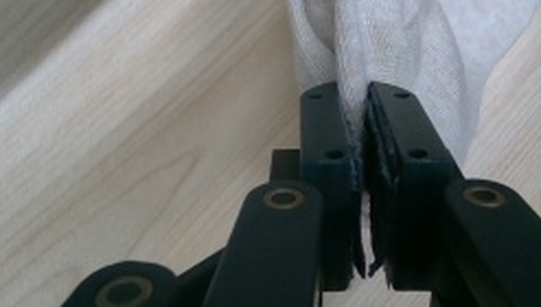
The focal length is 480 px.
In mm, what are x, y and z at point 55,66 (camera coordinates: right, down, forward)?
(-61, -25, 142)

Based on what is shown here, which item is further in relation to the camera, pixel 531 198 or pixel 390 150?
pixel 531 198

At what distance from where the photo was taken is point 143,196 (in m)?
0.15

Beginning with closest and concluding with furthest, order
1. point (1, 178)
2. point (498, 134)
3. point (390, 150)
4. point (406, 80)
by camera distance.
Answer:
point (390, 150), point (406, 80), point (1, 178), point (498, 134)

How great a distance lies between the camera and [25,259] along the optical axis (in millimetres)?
146

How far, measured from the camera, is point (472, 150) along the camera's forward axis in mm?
168

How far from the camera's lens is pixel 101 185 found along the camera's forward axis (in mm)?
147

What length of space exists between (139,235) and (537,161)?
0.15 m

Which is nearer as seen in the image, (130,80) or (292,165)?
(292,165)

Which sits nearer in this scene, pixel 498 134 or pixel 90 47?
pixel 90 47

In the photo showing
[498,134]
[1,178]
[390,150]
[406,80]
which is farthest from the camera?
[498,134]

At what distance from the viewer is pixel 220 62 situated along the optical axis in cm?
15.0

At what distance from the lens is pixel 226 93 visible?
0.496 ft

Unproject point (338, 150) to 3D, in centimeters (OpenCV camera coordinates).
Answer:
(1.2, -0.1, 8.2)

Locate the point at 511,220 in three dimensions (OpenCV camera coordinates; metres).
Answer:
(0.034, 0.010, 0.065)

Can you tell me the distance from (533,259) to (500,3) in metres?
0.13

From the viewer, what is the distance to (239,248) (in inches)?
2.54

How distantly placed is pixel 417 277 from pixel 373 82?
0.04 metres

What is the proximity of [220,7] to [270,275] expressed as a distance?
0.355 feet

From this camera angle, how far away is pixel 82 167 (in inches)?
5.75

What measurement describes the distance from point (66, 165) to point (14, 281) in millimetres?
36

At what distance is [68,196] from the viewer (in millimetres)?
146
